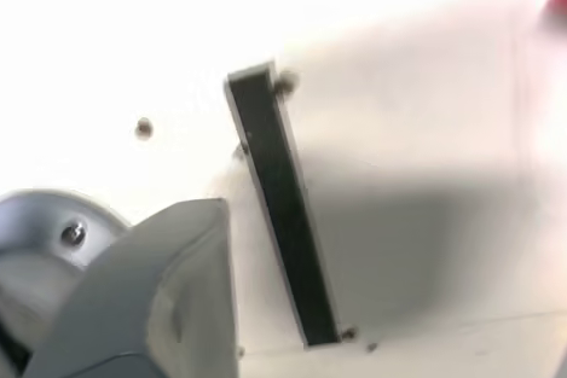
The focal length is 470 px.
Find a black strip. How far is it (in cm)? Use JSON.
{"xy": [256, 114], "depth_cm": 20.2}
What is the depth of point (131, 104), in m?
0.207
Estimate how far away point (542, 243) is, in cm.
21.4
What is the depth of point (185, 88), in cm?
20.0
